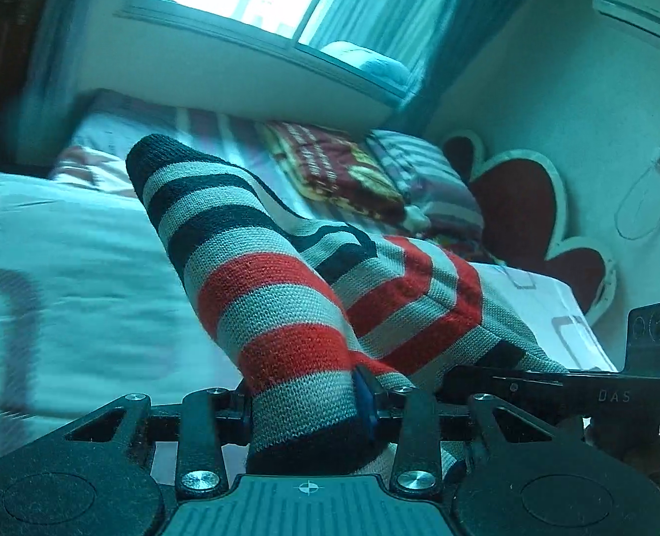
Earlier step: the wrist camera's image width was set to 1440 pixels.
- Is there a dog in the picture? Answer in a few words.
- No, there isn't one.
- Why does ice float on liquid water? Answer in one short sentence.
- Ice is less dense than liquid water.
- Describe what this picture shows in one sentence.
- A black gripper has a striped knit item between its jaws in a bedroom, with bedding, pillows and a window behind it.
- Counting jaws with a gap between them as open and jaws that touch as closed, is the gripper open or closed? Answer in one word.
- Open
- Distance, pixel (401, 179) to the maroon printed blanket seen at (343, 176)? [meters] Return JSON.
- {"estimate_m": 0.41}
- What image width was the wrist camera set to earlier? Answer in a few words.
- 1440 pixels
